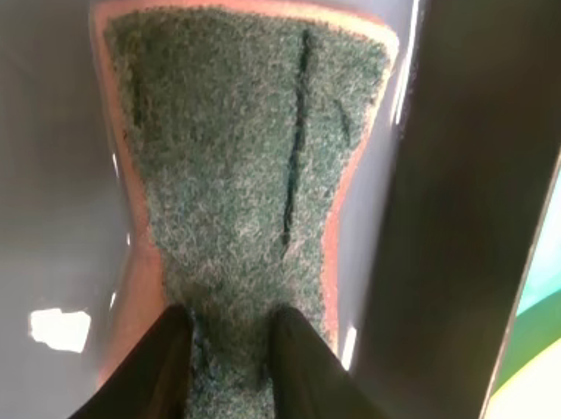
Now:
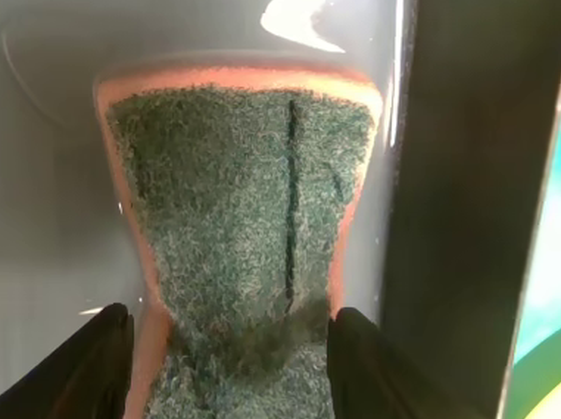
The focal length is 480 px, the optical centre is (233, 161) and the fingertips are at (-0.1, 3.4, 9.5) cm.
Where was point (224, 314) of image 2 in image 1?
[217, 257]
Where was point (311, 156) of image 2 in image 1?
[323, 91]
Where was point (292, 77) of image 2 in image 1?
[306, 8]
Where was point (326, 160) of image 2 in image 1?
[337, 98]
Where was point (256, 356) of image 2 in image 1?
[248, 301]
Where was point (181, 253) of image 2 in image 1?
[176, 191]
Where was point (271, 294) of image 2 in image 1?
[268, 238]
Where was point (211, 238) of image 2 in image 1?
[209, 174]
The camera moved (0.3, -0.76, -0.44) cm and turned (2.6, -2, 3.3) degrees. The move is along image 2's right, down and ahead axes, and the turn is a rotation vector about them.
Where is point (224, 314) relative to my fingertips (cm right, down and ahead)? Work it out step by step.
Same point in image 1: (217, 257)
Lens distortion: small
Corrected for the turn = (217, 257) rotated by (-2.6, 2, -3.3) degrees = (240, 280)
Shift in y = 280 - 314 = -34 px
Pixels from centre = 280 - 161 = 119 px
Depth = (focal length * move down - pixels from centre * move ahead) / shift = (480 * (-0.76) - 119 * (-0.44)) / (-34) = (-364.8 - (-52.36)) / (-34) = -312.44 / (-34) = 9.2 cm
Right of the camera = (x - centre x) * depth / focal length = (224 - 233) * 9.2 / 480 = -0.2 cm
Down from the camera = (y - centre y) * depth / focal length = (314 - 161) * 9.2 / 480 = 2.9 cm
Offset = (right, down, depth) - fingertips = (-0.2, 2.9, 9.2) - (-0.1, 3.4, 9.5) = (-0.1, -0.5, -0.3) cm
Between the fingers? yes
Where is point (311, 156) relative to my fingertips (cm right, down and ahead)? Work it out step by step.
Same point in image 1: (323, 91)
Lens distortion: small
Corrected for the turn = (323, 91) rotated by (-2.6, 2, -3.3) degrees = (336, 107)
Shift in y = 107 - 156 = -49 px
Pixels from centre = 107 - 161 = -54 px
Depth = (focal length * move down - pixels from centre * move ahead) / shift = (480 * (-0.76) - (-54) * (-0.44)) / (-49) = (-364.8 - 23.76) / (-49) = -388.56 / (-49) = 7.9 cm
Right of the camera = (x - centre x) * depth / focal length = (311 - 233) * 7.9 / 480 = 1.3 cm
Down from the camera = (y - centre y) * depth / focal length = (156 - 161) * 7.9 / 480 = -0.1 cm
Offset = (right, down, depth) - fingertips = (1.3, -0.1, 7.9) - (-0.1, 3.4, 9.5) = (1.4, -3.5, -1.6) cm
Between the fingers? no
